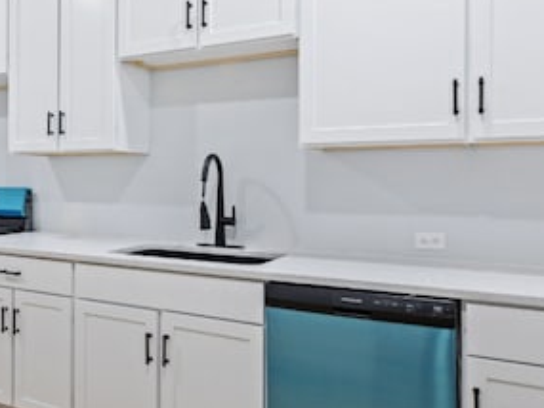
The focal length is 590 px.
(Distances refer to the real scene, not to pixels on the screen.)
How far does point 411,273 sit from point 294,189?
0.70 metres

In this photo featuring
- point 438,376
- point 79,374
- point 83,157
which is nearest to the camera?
point 438,376

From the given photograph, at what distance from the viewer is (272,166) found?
2.67 m

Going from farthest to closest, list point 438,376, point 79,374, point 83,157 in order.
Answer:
point 83,157 → point 79,374 → point 438,376

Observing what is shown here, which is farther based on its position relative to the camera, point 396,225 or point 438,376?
point 396,225

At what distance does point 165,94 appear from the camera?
2.86 metres

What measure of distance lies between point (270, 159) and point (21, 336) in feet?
4.50

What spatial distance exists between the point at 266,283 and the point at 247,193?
0.72 meters

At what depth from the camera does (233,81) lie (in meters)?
2.71

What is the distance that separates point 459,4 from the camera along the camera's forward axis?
2091 mm

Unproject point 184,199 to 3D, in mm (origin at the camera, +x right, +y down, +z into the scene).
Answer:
(-431, -24, 2831)

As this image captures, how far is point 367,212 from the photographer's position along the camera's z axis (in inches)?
99.5

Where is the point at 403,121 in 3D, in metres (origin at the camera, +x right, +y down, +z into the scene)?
(0.43, -0.29, 2.19)

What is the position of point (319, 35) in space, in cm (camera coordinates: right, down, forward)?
(16, -63, 226)

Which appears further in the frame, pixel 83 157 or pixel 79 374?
pixel 83 157

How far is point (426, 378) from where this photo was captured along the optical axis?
6.01ft

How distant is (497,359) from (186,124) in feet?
5.38

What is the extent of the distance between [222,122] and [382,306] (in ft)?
3.99

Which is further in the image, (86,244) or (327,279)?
(86,244)

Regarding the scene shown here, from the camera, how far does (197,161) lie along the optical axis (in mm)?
2791

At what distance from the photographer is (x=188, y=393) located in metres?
2.22

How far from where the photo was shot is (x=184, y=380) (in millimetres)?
2224

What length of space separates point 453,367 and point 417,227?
726 mm
